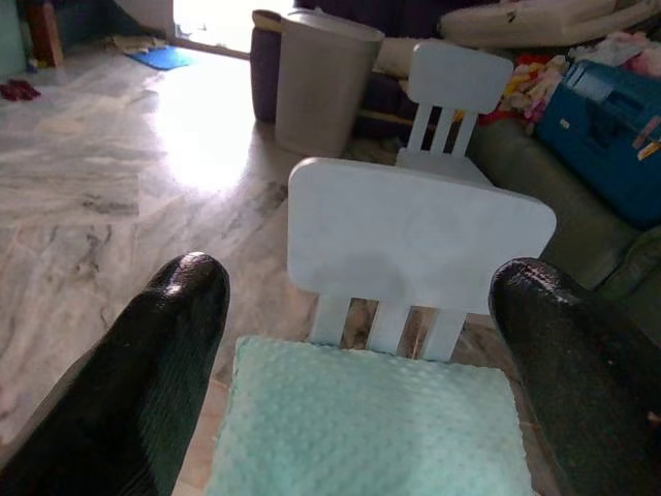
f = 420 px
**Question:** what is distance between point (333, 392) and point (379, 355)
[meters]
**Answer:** Approximately 0.104 m.

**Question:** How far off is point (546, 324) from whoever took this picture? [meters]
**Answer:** Looks like 0.082 m.

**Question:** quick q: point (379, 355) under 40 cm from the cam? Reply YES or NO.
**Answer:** NO

